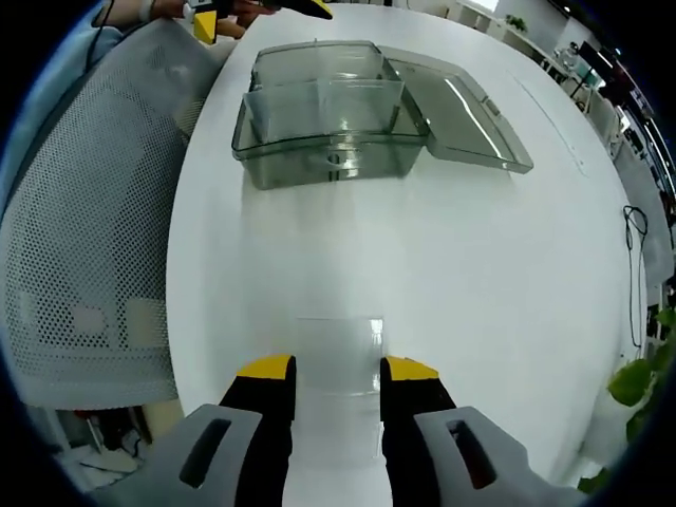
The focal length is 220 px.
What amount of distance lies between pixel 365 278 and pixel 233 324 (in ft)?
0.291

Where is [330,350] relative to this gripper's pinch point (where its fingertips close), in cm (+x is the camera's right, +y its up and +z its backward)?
(-0.9, 0.8, 0.1)

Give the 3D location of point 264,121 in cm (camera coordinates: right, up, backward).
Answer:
(-5.6, 10.3, -13.9)

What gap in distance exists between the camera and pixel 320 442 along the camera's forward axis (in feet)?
0.353

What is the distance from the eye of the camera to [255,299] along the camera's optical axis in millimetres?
131

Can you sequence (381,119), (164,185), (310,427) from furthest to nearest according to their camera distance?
(164,185) → (381,119) → (310,427)

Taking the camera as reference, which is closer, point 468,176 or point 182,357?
point 182,357

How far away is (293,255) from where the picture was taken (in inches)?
5.45

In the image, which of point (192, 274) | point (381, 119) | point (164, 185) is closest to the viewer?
point (192, 274)

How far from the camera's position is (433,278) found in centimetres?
13.6

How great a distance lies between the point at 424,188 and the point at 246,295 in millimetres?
145

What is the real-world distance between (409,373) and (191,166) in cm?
22.3

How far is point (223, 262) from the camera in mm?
137

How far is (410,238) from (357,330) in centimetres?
6.8

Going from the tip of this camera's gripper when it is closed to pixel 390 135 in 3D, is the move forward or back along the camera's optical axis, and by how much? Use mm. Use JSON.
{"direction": "back", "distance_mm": 19}

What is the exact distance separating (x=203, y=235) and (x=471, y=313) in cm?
19.7

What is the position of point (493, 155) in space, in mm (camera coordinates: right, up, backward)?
(124, 83, -134)

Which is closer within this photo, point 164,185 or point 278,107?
point 278,107

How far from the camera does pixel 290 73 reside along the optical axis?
17.7 cm

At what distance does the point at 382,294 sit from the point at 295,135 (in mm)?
140

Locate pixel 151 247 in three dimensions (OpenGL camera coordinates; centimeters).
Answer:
(-17.5, 1.0, -15.5)

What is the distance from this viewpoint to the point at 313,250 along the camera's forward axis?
0.139 m

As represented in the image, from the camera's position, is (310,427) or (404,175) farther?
(404,175)

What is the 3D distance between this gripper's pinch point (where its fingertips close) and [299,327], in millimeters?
34

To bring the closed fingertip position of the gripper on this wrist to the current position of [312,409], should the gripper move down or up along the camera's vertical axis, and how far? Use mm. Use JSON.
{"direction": "down", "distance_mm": 31}

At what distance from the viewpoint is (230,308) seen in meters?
0.129

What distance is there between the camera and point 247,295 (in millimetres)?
131
